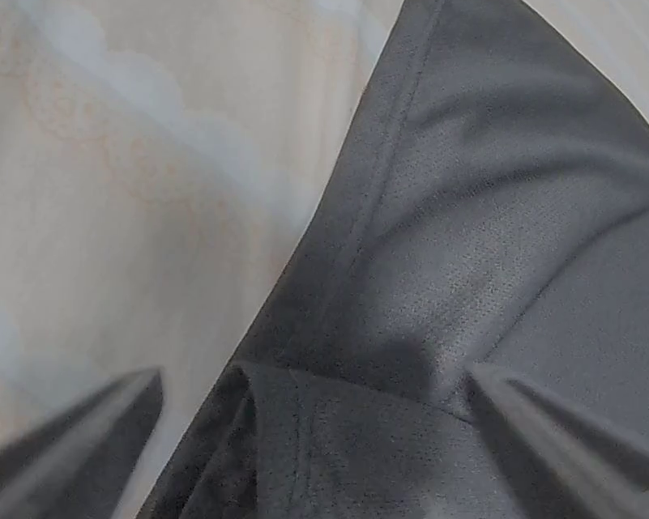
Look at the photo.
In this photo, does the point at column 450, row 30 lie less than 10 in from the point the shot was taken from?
Yes
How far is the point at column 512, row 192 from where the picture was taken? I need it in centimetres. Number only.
16.0
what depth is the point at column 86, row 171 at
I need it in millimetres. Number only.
100
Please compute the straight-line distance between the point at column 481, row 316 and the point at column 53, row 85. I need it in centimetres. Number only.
15.4
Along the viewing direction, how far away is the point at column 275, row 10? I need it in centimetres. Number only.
12.8
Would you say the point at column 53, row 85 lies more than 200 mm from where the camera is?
No
